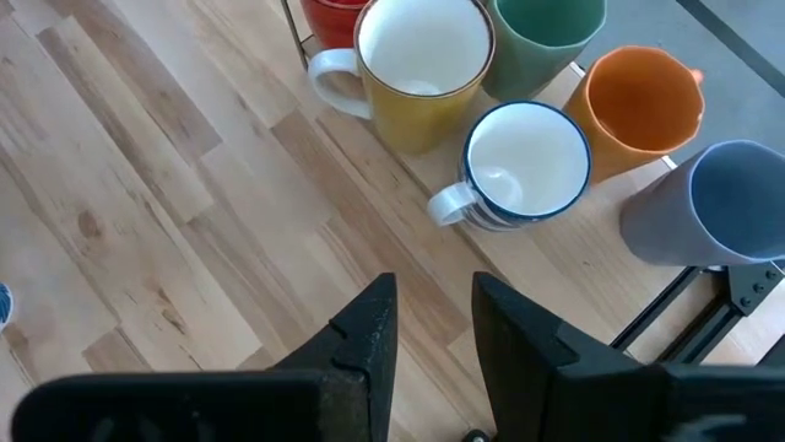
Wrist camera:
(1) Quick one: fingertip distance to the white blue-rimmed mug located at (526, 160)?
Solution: 0.243 m
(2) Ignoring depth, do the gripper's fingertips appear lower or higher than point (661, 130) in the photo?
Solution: lower
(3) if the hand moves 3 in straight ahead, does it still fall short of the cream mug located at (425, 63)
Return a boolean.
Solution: true
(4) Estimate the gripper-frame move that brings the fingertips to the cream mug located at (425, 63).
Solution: right: 0.006 m; up: 0.062 m; forward: 0.196 m
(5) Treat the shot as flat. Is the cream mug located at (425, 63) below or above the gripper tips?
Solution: above
